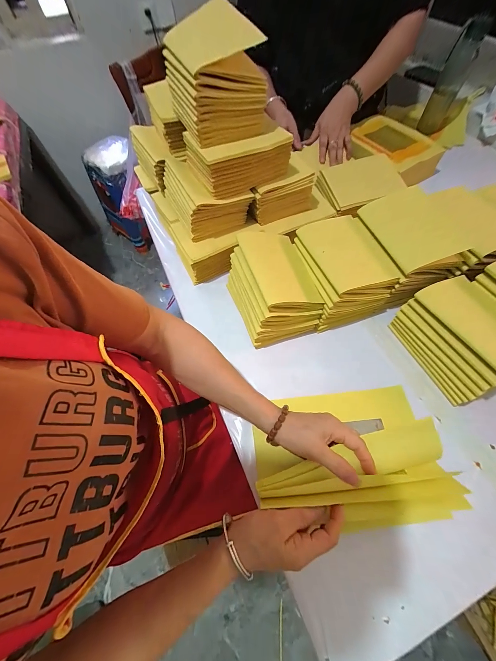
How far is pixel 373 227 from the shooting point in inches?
18.91

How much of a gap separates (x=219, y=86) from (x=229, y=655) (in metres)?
1.562

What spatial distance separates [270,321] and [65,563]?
325 millimetres

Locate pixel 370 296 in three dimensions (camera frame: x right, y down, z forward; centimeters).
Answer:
(20.5, -5.7, 42.0)

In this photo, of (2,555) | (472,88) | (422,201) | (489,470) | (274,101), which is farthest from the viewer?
(472,88)

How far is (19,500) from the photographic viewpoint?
5.37 inches

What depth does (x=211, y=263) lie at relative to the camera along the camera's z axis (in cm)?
49.9

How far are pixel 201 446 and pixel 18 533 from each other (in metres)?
0.353

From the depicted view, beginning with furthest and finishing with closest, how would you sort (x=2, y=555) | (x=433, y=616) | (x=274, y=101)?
(x=274, y=101), (x=433, y=616), (x=2, y=555)

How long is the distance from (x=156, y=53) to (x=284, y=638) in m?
2.199

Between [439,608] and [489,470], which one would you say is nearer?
[439,608]

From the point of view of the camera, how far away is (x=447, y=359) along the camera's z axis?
1.271ft

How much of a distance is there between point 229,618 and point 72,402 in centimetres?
122.8

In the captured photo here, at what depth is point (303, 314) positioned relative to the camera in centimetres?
41.8

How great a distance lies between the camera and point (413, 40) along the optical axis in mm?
658

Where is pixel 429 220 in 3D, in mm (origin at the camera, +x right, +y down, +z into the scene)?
(341, -206, 472)

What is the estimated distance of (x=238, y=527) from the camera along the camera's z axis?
0.260 metres

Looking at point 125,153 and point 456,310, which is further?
point 125,153

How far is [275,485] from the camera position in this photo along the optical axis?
0.279 metres

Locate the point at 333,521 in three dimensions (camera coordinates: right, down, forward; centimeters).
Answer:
(8.9, 19.9, 26.2)

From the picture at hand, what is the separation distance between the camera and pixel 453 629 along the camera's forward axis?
2.949 ft

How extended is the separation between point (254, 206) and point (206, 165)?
122mm

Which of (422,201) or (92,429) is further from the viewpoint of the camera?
(422,201)
